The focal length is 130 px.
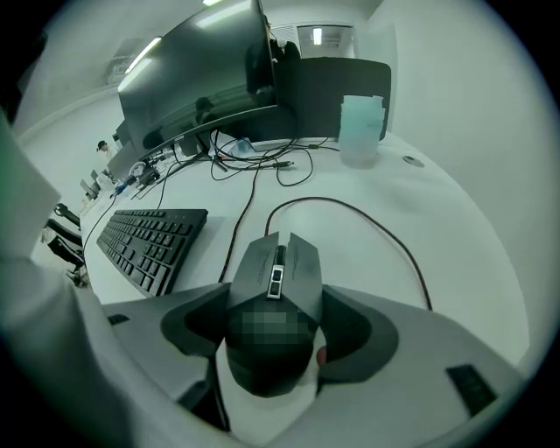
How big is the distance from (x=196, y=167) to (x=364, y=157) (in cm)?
47.3

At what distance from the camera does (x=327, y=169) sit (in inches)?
9.66

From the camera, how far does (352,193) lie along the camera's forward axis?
18.7cm

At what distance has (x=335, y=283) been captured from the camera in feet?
0.361

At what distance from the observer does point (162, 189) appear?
0.324 m

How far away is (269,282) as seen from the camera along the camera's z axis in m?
0.097

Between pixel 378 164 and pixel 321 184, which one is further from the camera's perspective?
pixel 378 164

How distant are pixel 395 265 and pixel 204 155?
22.97 inches

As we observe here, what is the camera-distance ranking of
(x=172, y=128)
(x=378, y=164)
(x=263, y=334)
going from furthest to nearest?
(x=172, y=128) → (x=378, y=164) → (x=263, y=334)

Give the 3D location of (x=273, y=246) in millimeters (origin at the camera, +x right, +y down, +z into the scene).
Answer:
(-6, 23, 120)

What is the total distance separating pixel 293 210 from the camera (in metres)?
0.179

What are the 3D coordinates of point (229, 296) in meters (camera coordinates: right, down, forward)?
(-0.037, 0.056, 0.088)

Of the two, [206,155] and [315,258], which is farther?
[206,155]

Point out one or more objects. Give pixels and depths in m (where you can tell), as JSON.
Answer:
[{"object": "thin looping cable", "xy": [355, 209]}, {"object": "angular matte-black wired mouse", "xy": [278, 262], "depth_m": 0.112}, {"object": "flat black keyboard", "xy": [148, 235]}, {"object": "smooth white desk", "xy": [437, 235]}]

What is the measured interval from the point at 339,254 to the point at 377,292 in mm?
53

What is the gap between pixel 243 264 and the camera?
0.350 feet

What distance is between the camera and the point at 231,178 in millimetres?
275

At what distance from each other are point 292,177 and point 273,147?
0.203 m
